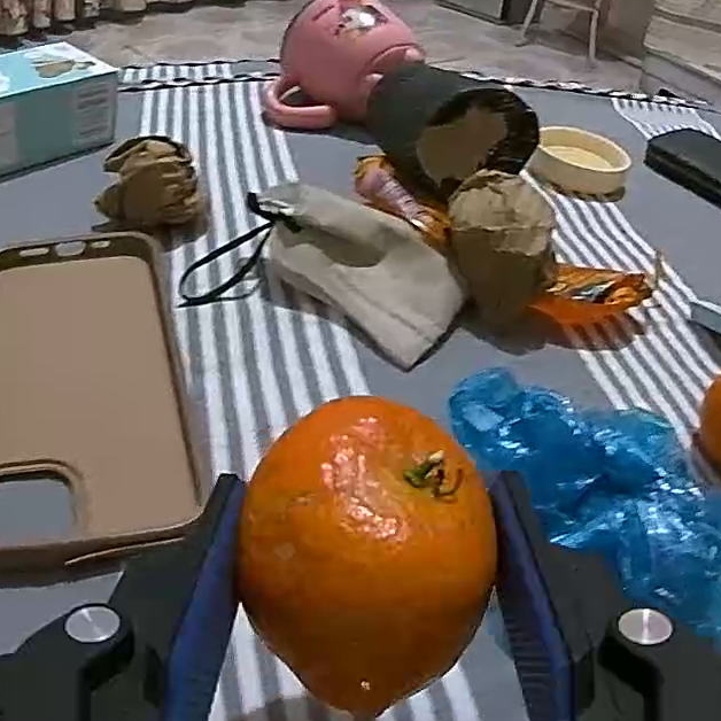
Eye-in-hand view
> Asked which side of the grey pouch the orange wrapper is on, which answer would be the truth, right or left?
Right.
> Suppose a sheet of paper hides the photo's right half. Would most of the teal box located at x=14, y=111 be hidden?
No.
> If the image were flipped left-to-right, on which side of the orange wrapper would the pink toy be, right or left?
Right.
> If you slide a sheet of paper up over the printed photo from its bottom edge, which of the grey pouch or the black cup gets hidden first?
The grey pouch.
